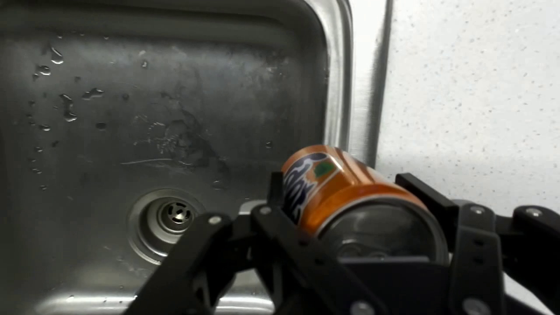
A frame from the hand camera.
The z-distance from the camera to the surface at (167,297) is 0.08 m.
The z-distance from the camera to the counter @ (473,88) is 0.30 m.
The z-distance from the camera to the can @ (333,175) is 0.14 m.
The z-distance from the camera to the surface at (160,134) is 0.41 m.
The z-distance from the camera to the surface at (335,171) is 0.14 m.
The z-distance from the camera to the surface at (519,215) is 0.11 m.
